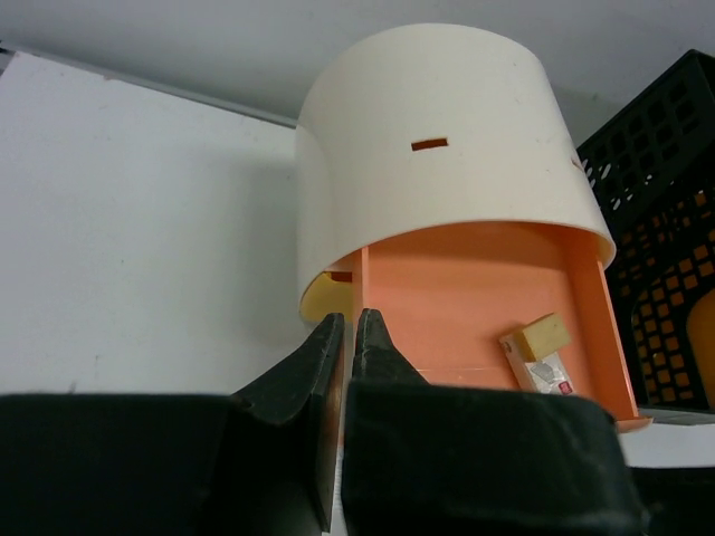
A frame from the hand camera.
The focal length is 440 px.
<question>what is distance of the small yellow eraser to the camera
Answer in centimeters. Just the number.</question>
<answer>28</answer>
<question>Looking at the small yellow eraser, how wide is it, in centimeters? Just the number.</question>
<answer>2</answer>
